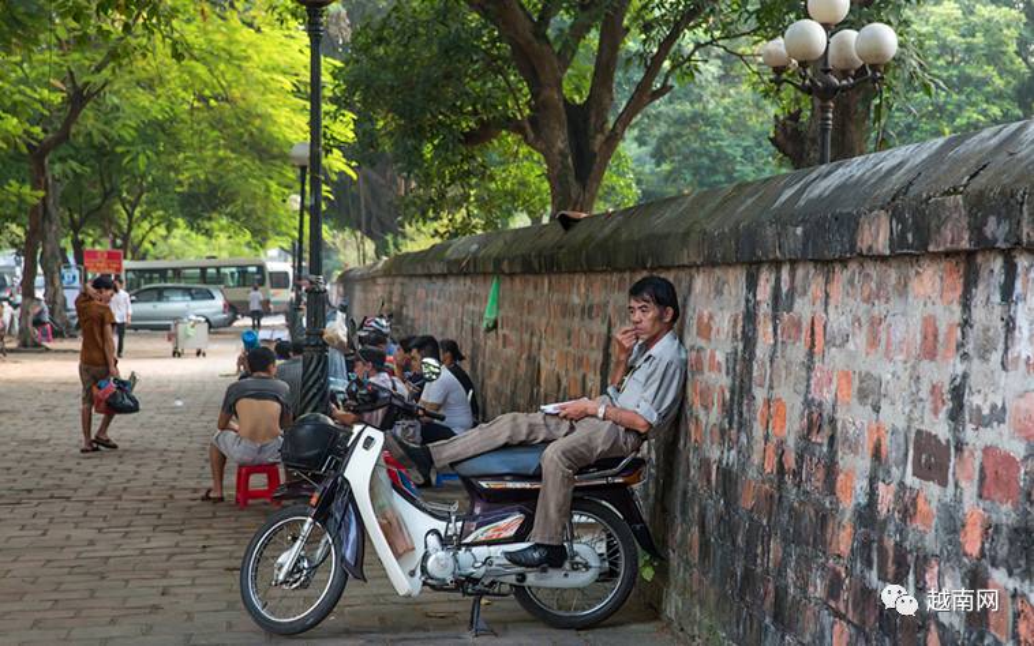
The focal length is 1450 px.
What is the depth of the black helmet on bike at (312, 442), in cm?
631.2
